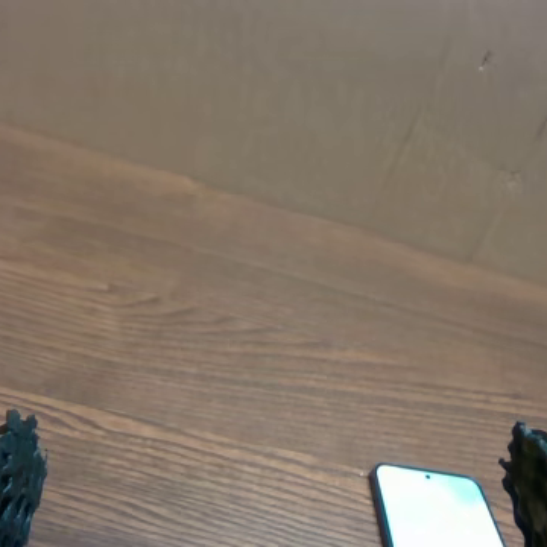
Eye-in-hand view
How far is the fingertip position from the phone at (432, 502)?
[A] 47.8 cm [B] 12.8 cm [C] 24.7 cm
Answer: [C] 24.7 cm
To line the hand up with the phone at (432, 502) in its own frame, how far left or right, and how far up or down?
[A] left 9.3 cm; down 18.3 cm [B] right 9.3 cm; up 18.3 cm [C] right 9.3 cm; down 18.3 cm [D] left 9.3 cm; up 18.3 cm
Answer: [C] right 9.3 cm; down 18.3 cm
